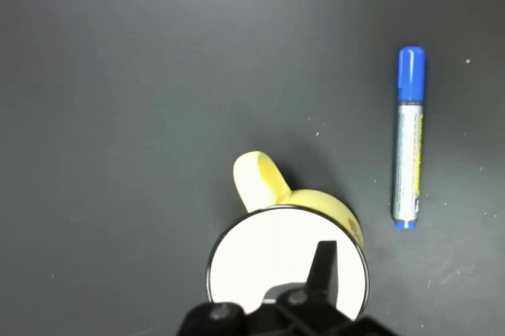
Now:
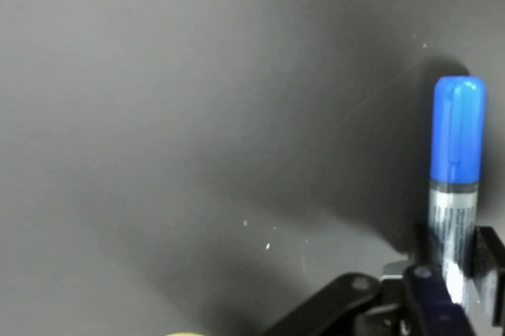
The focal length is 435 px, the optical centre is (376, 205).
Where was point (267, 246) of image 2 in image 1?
[317, 133]
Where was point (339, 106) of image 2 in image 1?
[371, 64]
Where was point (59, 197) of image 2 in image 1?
[216, 80]
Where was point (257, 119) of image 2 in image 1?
[329, 61]
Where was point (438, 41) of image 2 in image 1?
[428, 42]
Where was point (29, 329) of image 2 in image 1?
[173, 153]
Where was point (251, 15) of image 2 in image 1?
[339, 10]
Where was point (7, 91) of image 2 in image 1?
[211, 21]
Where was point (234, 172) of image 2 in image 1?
[310, 87]
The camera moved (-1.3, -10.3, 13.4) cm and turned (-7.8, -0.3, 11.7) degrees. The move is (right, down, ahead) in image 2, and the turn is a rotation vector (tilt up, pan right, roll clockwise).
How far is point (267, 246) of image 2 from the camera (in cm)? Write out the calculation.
In image 1: (317, 133)
Lens distortion: small
Corrected for the turn = (317, 133) rotated by (7.8, 0.3, -11.7) degrees = (298, 85)
Disparity in y = 85 - 246 = -161 px
Pixels from centre = 85 - 205 = -120 px
Depth = (focal length * move down - pixels from centre * move ahead) / disparity = (435 * (-10.3) - (-120) * 13.4) / (-161) = (-4480.5 - (-1608)) / (-161) = -2872.5 / (-161) = 17.8 cm
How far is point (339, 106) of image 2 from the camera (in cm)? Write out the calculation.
In image 1: (371, 64)
Lens distortion: small
Corrected for the turn = (371, 64) rotated by (7.8, 0.3, -11.7) degrees = (337, 0)
Disparity in y = 0 - 106 = -106 px
Pixels from centre = 0 - 205 = -205 px
Depth = (focal length * move down - pixels from centre * move ahead) / disparity = (435 * (-10.3) - (-205) * 13.4) / (-106) = (-4480.5 - (-2747)) / (-106) = -1733.5 / (-106) = 16.4 cm
